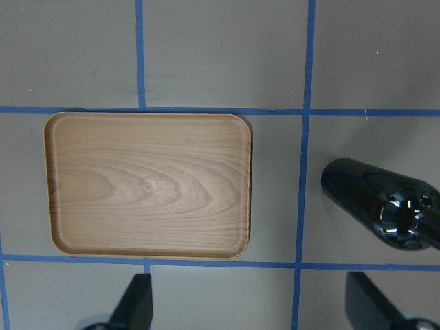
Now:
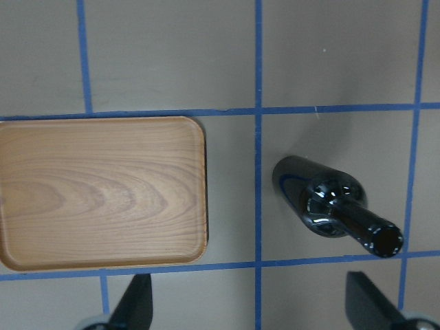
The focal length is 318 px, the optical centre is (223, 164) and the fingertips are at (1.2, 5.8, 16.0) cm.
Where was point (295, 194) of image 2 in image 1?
[358, 200]
